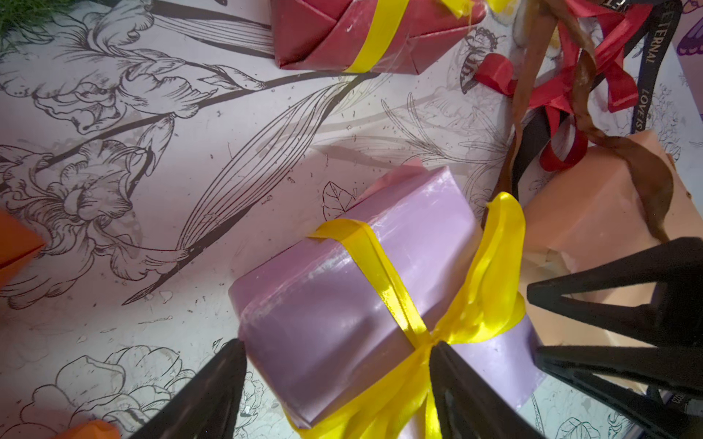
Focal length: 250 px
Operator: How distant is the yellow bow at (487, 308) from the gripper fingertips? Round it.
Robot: Approximately 8cm
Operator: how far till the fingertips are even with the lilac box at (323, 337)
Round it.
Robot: Approximately 1cm
